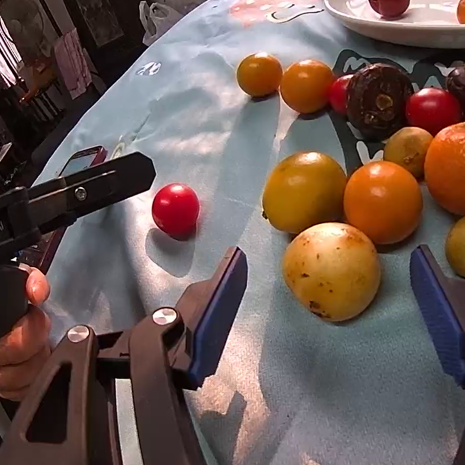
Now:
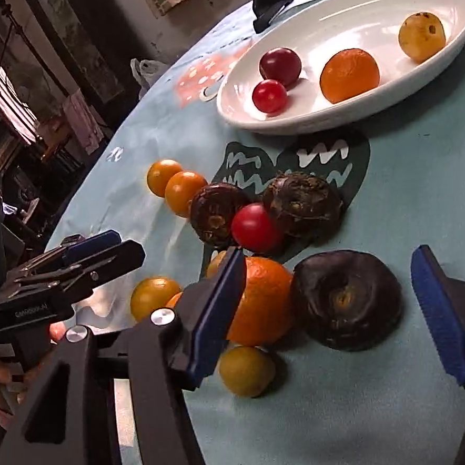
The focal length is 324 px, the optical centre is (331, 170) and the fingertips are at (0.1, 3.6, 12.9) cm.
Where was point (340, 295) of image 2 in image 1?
out of view
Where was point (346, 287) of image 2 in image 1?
out of view
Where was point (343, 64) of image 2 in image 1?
out of view
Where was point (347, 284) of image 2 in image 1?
out of view
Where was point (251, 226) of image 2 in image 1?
[432, 107]
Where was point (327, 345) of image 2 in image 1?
out of view
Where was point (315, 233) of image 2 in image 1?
out of view
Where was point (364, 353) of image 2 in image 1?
out of view
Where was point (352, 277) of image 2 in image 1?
out of view
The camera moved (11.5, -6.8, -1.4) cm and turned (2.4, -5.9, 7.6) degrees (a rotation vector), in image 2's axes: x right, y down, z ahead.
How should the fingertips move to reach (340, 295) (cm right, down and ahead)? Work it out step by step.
Match in image 1: out of view, so can't triangulate
Depth by eye: about 12.4 cm
Right of the camera: about 0.4 cm
Down from the camera: about 5.1 cm
Offset = (right, down, depth) - fingertips = (0.4, 5.1, 12.4) - (0.1, 3.6, 12.9) = (0.3, 1.5, -0.5) cm
Between the fingers? maybe
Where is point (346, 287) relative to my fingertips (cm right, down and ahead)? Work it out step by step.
Match in image 1: out of view, so can't triangulate
Depth by eye: about 12.6 cm
Right of the camera: about 0.6 cm
Down from the camera: about 4.8 cm
Offset = (right, down, depth) - fingertips = (0.6, 4.8, 12.6) - (0.1, 3.6, 12.9) = (0.5, 1.2, -0.3) cm
Between the fingers? maybe
